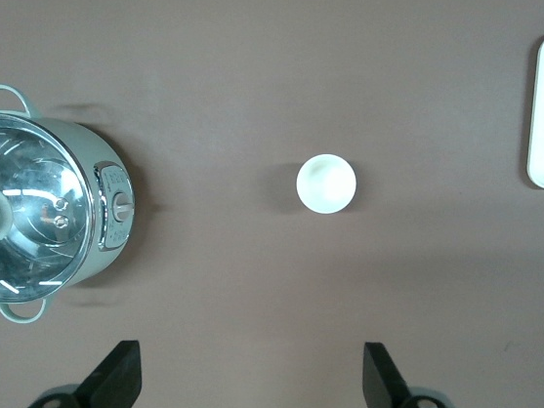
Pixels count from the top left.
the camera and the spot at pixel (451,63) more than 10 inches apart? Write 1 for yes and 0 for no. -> 1
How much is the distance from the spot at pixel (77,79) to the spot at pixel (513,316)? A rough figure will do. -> Around 30 inches, point to point.
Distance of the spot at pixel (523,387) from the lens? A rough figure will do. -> Close to 23 inches.
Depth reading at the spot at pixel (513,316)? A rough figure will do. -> Depth: 23 inches.
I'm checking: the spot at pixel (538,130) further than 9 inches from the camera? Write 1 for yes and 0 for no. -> 1
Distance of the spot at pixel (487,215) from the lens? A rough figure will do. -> It's 22 inches away.
